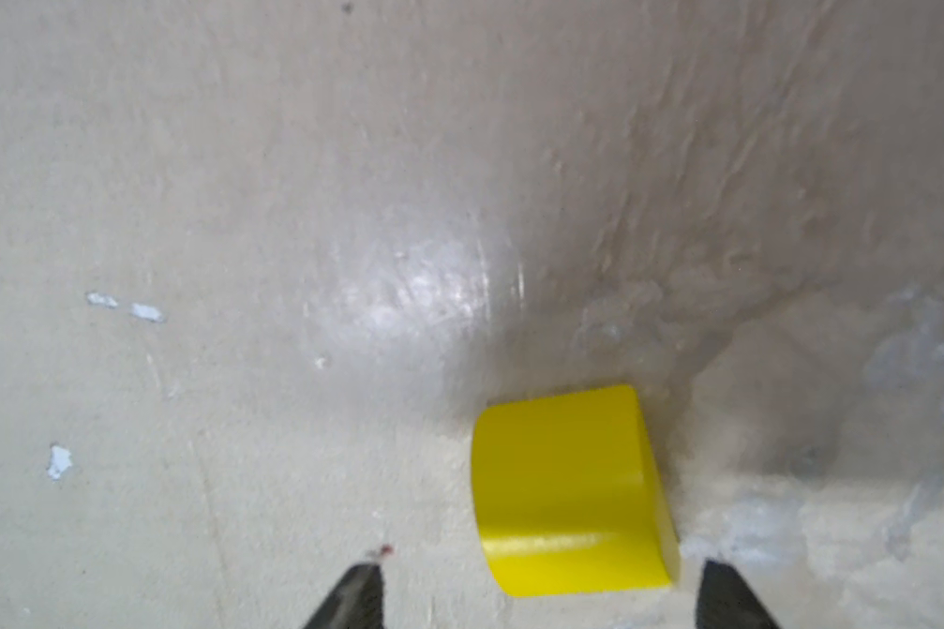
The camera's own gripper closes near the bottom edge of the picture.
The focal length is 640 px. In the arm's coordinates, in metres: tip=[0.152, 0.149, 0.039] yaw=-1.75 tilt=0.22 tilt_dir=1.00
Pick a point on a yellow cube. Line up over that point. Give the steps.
Yellow cube: at (574, 516)
Spot straight below the gripper: (546, 561)
Offset right in the picture ≈ 0.004 m
Offset up in the picture ≈ 0.009 m
Picture right, in the arm's axes = (cos(yaw), sin(yaw)) = (cos(-1.75), sin(-1.75)) = (-0.178, -0.984)
Picture up, in the arm's axes = (-sin(yaw), cos(yaw)) = (0.984, -0.178)
Move = offset right × picture right + offset up × picture up = 0.004 × (-0.178, -0.984) + 0.009 × (0.984, -0.178) = (0.008, -0.006) m
Goal = tip + move = (0.152, 0.149) + (0.008, -0.006) = (0.160, 0.143) m
Length of the move = √(0.008² + (-0.006)²) = 0.010 m
Lined up already (within 0.02 m)? 0.010 < 0.02, so yes
